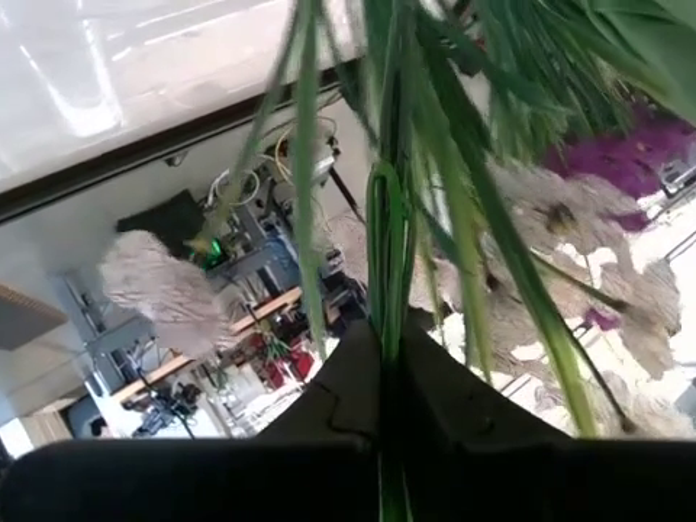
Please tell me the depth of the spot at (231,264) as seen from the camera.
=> 10.3 feet from the camera.
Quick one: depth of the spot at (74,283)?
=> Looks like 9.8 feet.
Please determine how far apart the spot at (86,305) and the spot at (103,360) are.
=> Estimated: 1.4 feet.
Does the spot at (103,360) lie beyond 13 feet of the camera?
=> Nope
